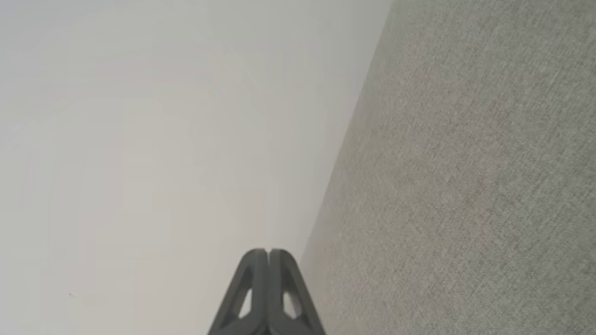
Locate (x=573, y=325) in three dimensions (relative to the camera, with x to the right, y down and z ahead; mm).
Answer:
(95, 55, 153)

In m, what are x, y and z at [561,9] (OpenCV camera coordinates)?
(0.105, -0.063, 0.182)

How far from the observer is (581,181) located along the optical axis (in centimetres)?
16.0

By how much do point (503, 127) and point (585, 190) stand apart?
52 millimetres

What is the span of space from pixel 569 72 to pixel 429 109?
0.095 meters

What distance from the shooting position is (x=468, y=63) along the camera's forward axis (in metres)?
0.236

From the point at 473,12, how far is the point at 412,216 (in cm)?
11.6

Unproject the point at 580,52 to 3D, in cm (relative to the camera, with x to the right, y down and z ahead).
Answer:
(10.5, -4.3, 17.0)

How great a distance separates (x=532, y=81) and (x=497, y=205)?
5.4 centimetres

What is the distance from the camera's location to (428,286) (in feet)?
0.757

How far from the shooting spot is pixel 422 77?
283mm

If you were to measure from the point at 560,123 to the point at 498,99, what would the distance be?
0.128 feet

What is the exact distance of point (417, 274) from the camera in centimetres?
24.4

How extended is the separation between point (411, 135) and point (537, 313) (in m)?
0.138

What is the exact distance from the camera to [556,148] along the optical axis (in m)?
0.172

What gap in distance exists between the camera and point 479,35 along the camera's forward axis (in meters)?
0.232

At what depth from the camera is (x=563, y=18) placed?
0.590 feet

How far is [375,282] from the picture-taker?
0.941 ft
